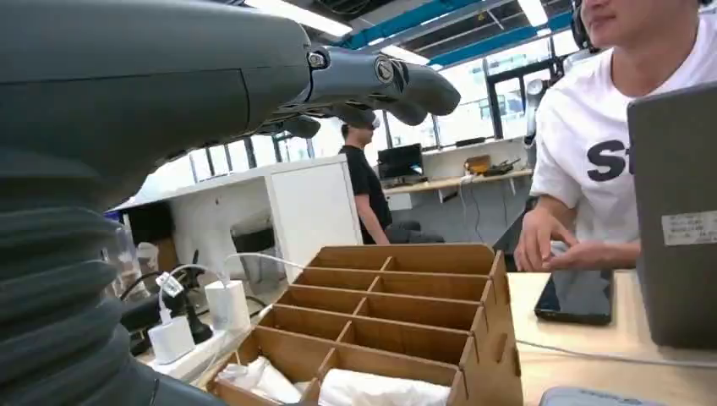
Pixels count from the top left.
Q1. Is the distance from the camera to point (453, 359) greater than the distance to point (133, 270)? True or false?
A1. false

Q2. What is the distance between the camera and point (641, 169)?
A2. 0.256 metres.

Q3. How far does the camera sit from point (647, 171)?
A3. It's roughly 0.255 metres from the lens.

